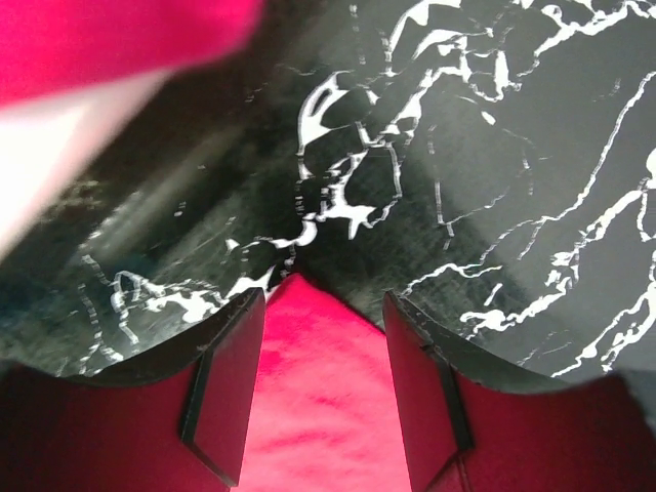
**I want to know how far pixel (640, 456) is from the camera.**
roughly 3.2 cm

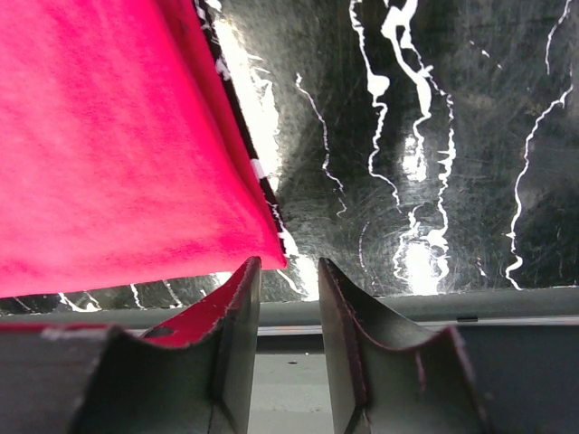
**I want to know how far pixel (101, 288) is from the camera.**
roughly 21.5 cm

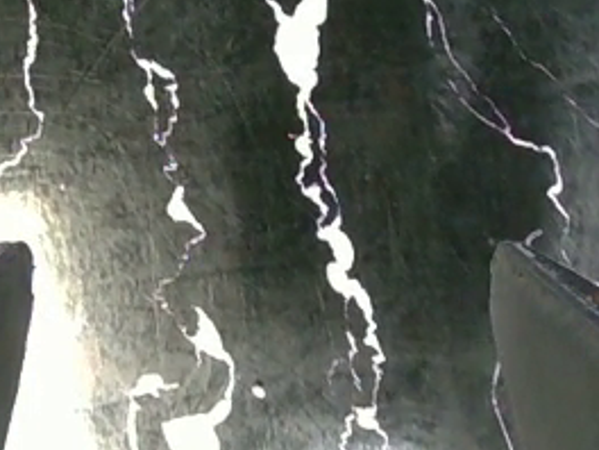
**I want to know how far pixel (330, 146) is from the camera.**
roughly 22.1 cm

